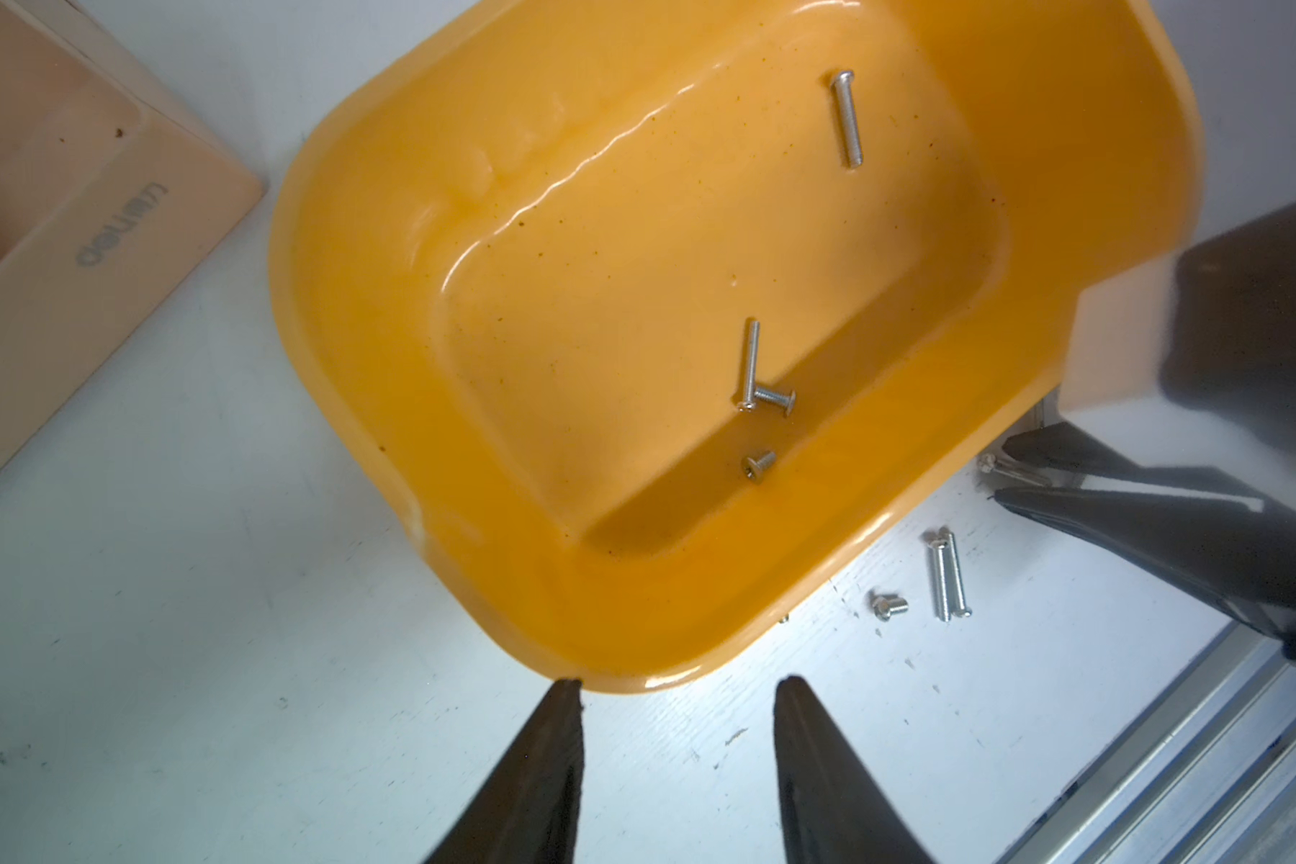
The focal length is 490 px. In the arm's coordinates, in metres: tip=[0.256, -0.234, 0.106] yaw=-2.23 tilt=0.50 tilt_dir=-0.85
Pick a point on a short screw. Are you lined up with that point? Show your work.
Short screw: at (890, 604)
Going straight down, the gripper lands at: (660, 574)
Gap right in the image ≈ 0.094 m
Gap up in the image ≈ -0.016 m
Image right, in the arm's axes = (cos(yaw), sin(yaw)) = (cos(-2.23), sin(-2.23)) = (-0.612, -0.790)
Image up, in the arm's axes = (-sin(yaw), cos(yaw)) = (0.790, -0.612)
Move = gap right * image right + gap up * image up = 0.094 * (-0.612, -0.790) + (-0.016) * (0.790, -0.612) = (-0.070, -0.064) m
Goal = tip + move = (0.256, -0.234) + (-0.070, -0.064) = (0.186, -0.298) m
Distance to move = sqrt((-0.070)^2 + (-0.064)^2) = 0.095 m
Lined up (within 0.02 m)? 0.095 >= 0.02, so no
